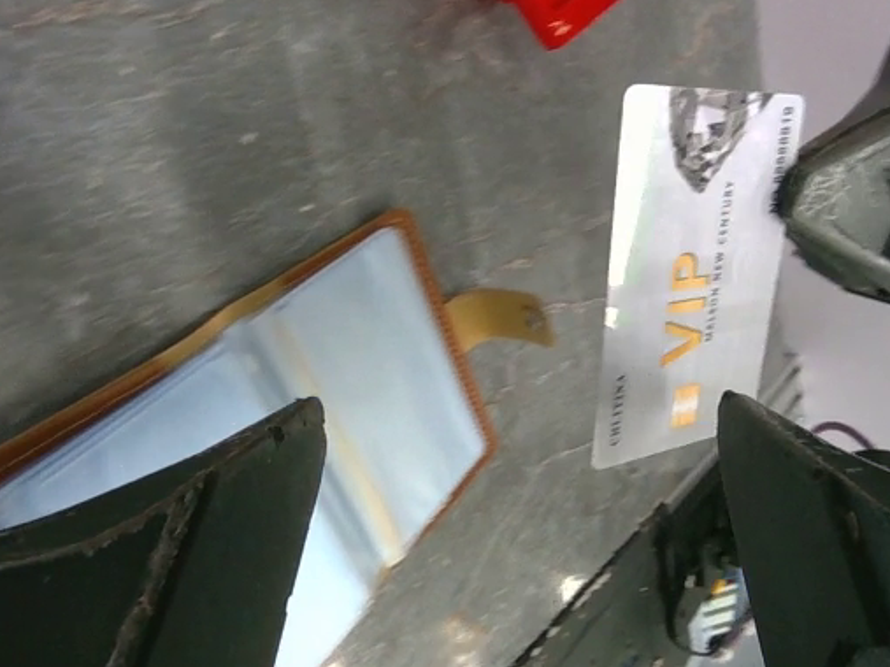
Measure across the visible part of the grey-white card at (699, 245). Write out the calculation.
Real size ≈ 8.5 cm
Opposite edges: (682, 445), (714, 90)
Apparent size = √((714 - 682)² + (445 - 90)²) = 356 px
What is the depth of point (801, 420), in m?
0.749
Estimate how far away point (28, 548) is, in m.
0.072
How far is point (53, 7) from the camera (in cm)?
15.1
